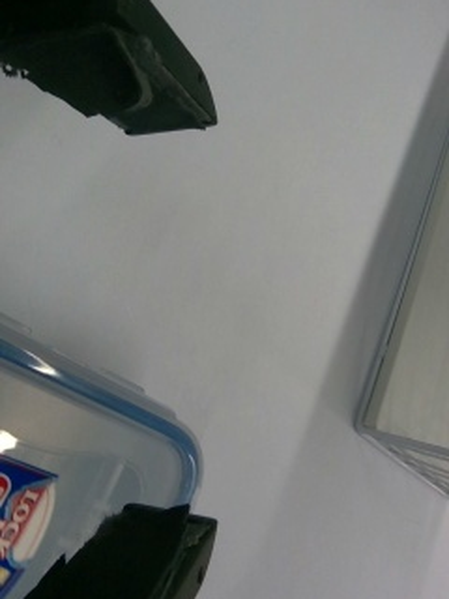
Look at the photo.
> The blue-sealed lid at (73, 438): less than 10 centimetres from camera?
no
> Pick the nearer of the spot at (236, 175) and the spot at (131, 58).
the spot at (131, 58)
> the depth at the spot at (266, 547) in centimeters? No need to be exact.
roughly 23 centimetres
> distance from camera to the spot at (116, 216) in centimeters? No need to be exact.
roughly 18 centimetres
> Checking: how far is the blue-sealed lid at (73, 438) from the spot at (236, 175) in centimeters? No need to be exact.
roughly 15 centimetres
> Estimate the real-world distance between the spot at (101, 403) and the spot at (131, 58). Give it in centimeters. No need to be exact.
roughly 15 centimetres
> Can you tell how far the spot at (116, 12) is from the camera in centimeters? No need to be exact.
roughly 5 centimetres
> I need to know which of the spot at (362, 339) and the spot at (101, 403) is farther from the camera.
the spot at (362, 339)
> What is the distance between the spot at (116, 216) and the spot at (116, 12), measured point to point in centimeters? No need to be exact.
roughly 13 centimetres
